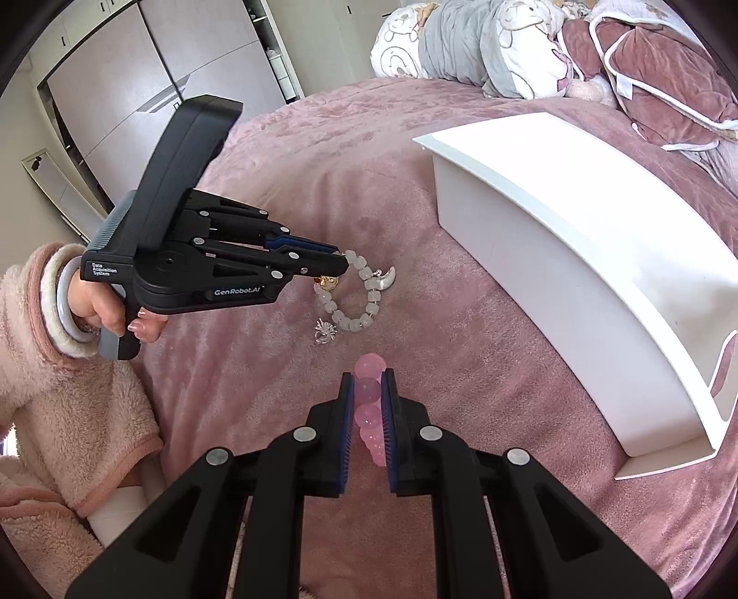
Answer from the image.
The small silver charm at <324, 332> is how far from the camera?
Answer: About 24 cm
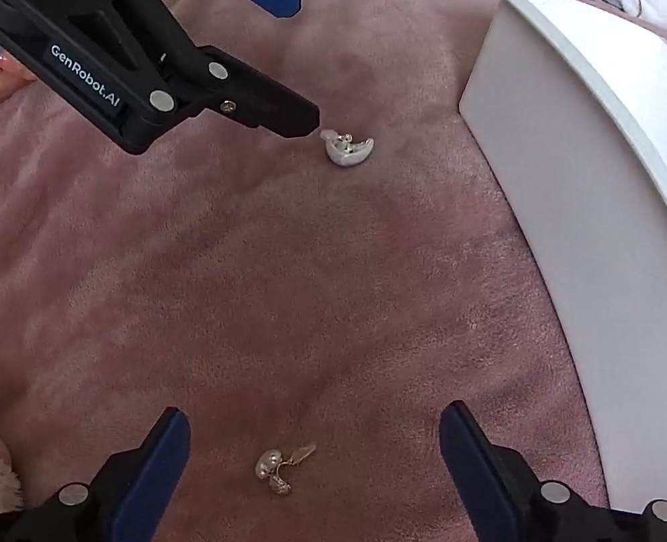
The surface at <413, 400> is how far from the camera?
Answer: About 16 cm
